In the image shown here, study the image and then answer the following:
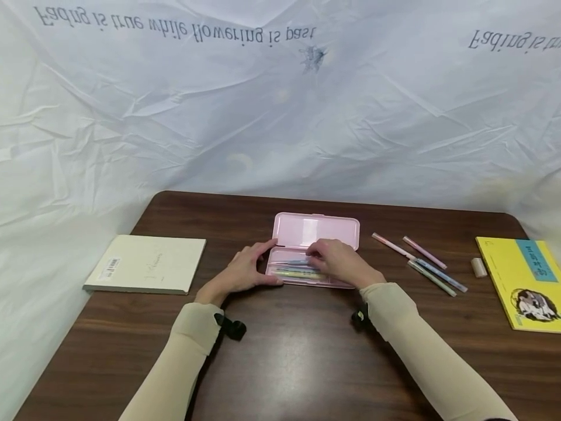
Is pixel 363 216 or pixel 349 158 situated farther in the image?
pixel 363 216

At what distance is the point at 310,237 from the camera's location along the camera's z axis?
2.048ft

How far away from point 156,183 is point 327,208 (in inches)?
17.91

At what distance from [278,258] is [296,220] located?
10.4 cm

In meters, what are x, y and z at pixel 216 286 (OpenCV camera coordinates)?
(-0.114, 0.153, 0.507)

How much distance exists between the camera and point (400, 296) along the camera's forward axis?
0.42 meters

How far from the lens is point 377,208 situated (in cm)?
74.3

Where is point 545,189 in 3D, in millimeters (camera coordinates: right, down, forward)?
(639, -57, 585)

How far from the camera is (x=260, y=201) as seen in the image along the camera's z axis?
776 mm

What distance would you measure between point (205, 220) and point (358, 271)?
0.42m

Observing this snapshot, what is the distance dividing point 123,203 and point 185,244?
176mm

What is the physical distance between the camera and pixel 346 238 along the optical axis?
1.993 feet

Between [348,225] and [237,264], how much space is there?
10.36 inches

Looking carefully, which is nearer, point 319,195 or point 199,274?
point 199,274

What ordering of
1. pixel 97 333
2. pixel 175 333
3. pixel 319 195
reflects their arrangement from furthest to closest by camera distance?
pixel 319 195, pixel 97 333, pixel 175 333

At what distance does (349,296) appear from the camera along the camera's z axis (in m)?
0.56

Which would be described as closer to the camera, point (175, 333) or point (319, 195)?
point (175, 333)

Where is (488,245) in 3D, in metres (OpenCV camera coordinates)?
(0.509, 0.096, 0.612)

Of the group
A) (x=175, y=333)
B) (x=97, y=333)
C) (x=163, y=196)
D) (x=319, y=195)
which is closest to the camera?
(x=175, y=333)

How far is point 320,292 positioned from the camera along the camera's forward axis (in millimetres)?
565

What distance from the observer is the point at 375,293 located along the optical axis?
1.447 ft

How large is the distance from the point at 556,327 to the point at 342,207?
1.727ft

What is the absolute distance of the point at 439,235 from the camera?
0.65 m
